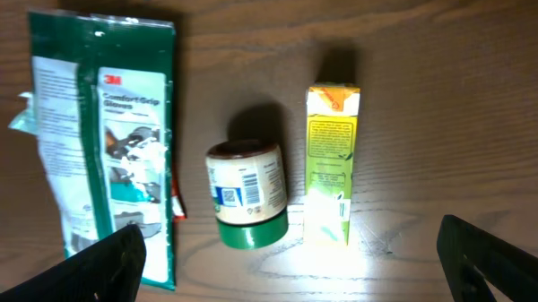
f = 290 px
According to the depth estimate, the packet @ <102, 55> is twenty-six centimetres from the camera.
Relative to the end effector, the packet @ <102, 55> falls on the left.
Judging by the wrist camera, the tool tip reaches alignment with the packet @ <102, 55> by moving up.
